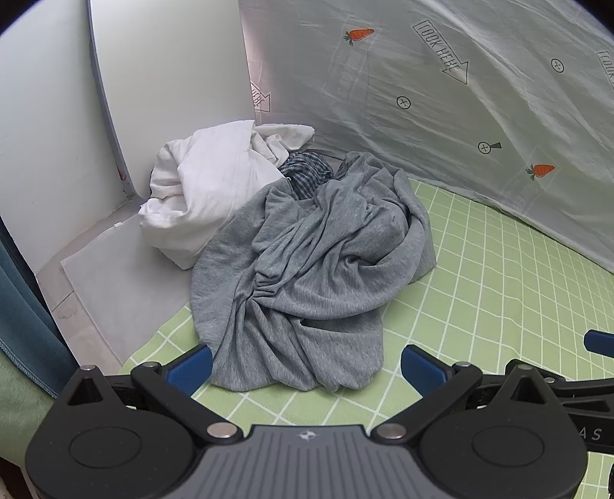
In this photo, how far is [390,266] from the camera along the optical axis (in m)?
0.31

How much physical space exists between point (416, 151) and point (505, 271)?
0.33 m

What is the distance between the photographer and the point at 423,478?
0.04m

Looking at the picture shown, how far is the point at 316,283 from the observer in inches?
12.91

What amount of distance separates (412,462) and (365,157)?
52.0cm

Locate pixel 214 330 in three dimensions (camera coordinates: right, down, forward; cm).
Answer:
(-9.2, 5.2, 27.5)

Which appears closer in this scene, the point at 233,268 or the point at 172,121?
the point at 233,268

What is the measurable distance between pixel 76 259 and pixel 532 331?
0.73 metres

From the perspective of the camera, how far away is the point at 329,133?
2.081 feet

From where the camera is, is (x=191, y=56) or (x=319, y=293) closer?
(x=319, y=293)

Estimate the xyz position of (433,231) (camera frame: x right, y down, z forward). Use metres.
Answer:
(0.212, -0.079, 0.443)

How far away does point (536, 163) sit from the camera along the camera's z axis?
0.42 meters

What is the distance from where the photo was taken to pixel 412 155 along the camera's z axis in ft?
1.83

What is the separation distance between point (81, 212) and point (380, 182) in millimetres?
579

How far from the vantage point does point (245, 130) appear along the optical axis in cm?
44.2

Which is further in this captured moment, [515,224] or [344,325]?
[515,224]

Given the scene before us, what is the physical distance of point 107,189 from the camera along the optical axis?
471 mm

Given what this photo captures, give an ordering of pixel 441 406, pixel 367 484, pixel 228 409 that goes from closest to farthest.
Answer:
pixel 367 484
pixel 441 406
pixel 228 409

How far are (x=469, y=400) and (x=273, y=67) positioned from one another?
0.77m

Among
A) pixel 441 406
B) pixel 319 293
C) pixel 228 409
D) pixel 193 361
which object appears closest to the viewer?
pixel 441 406

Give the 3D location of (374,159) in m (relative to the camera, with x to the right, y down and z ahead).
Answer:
(0.128, -0.225, 0.494)

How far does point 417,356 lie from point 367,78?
595mm

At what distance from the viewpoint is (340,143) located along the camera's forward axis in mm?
634
